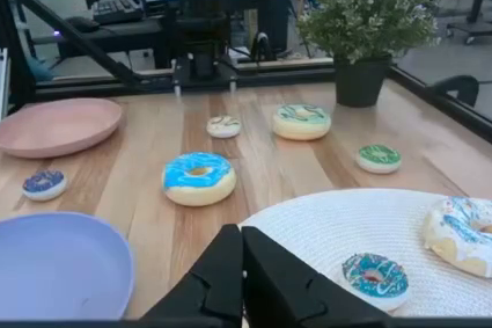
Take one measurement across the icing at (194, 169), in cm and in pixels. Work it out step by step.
Actual size: about 7.2 cm
Opposite edges: (164, 170), (229, 169)
Size in the image = sqrt((229 - 164)^2 + (170 - 169)^2) = 65 px
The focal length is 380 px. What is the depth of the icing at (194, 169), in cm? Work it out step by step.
Depth = focal length * actual size / size in the image = 380 * 7.2 / 65 = 42.1 cm
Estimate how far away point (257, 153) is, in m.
0.503
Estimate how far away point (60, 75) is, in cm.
83.6
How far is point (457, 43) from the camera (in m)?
3.925
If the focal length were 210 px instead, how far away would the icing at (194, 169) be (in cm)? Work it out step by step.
Depth = focal length * actual size / size in the image = 210 * 7.2 / 65 = 23.3 cm
